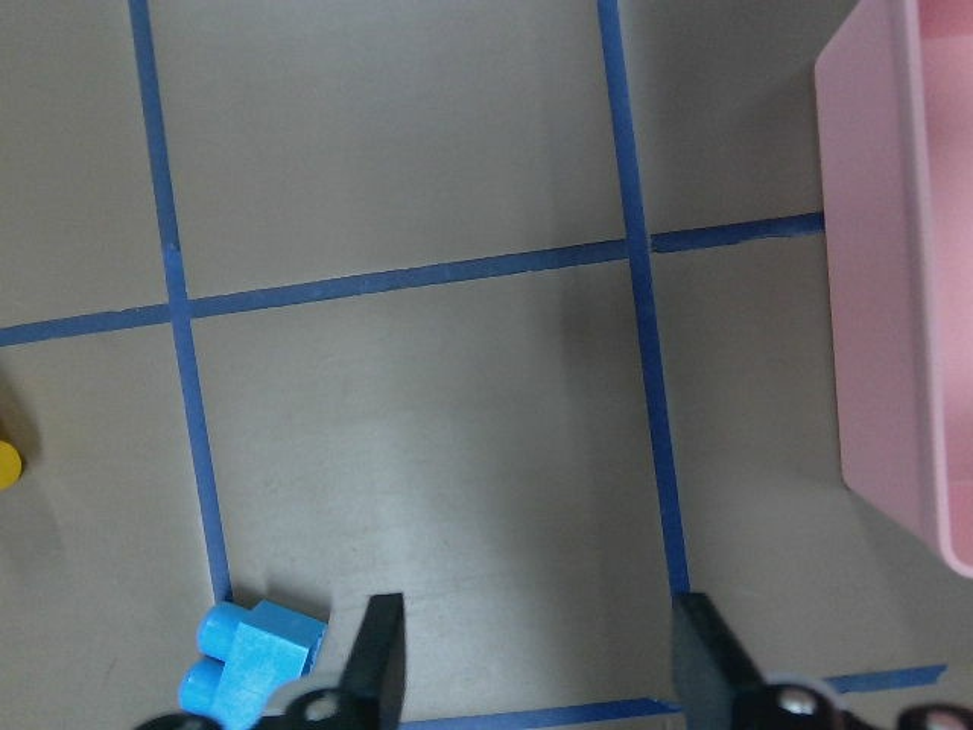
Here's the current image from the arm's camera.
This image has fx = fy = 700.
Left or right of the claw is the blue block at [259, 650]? left
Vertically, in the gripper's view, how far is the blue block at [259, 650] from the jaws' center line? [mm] down 100
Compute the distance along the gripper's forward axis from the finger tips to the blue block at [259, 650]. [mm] 171
